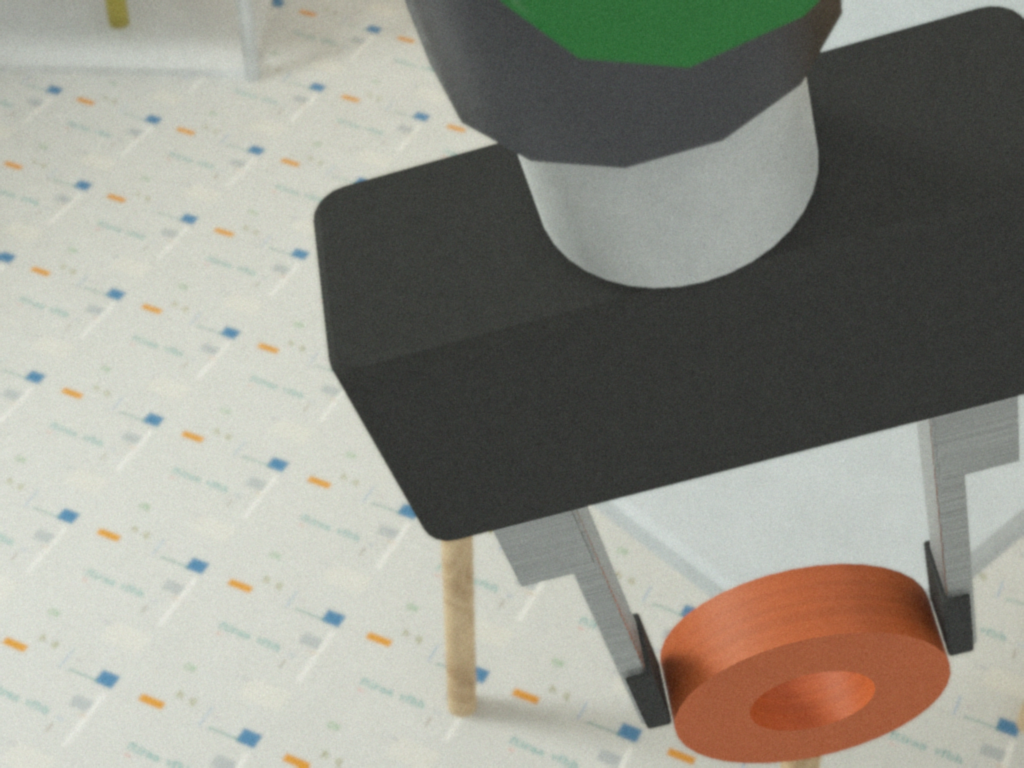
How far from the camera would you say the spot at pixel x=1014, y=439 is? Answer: roughly 1.2 ft
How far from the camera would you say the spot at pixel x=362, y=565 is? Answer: roughly 6.2 ft
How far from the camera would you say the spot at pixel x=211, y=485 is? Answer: roughly 6.4 ft
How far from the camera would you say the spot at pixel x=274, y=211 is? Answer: roughly 7.5 ft
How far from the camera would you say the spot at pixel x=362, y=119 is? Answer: roughly 8.0 ft
